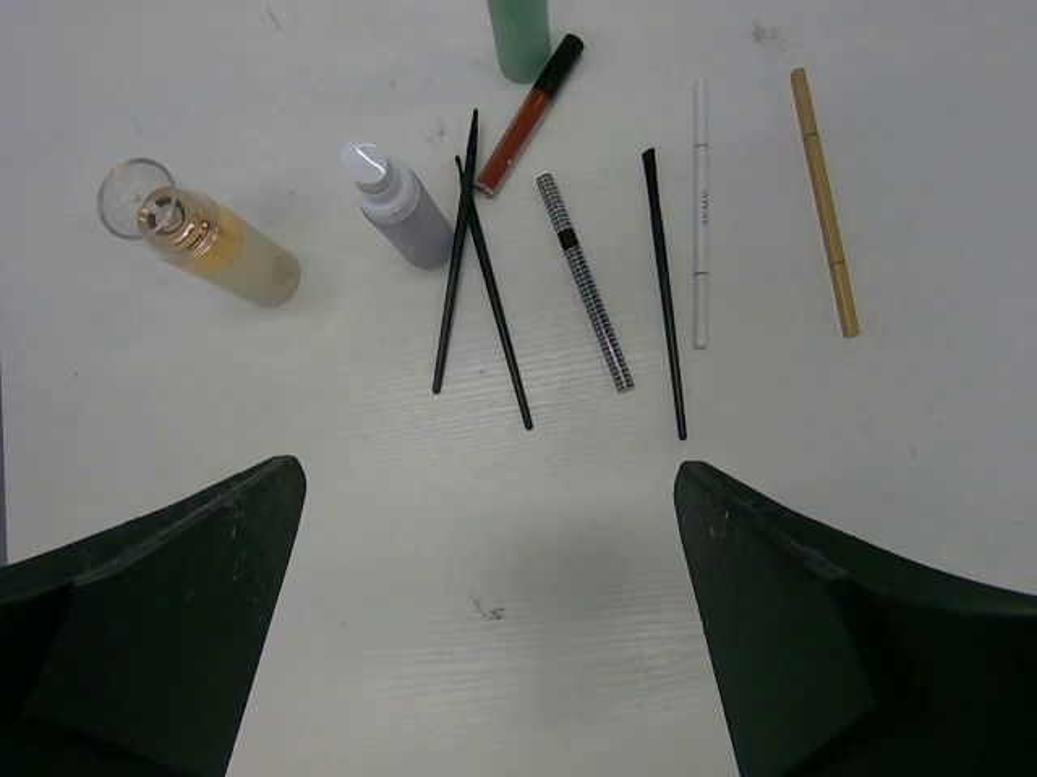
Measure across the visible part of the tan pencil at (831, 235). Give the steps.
True span ≈ 15.1 cm
Endpoints: (797, 68), (852, 335)
Apparent span = sqrt((852 - 797)^2 + (335 - 68)^2) = 273 px
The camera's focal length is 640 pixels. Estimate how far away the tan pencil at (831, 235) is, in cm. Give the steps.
Depth = focal length * true span / apparent span = 640 * 15.1 / 273 = 35.4 cm
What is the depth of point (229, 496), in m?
0.115
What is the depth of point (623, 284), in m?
0.348
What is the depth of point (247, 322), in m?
0.367
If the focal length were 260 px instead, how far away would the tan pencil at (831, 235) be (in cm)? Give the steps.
Depth = focal length * true span / apparent span = 260 * 15.1 / 273 = 14.4 cm
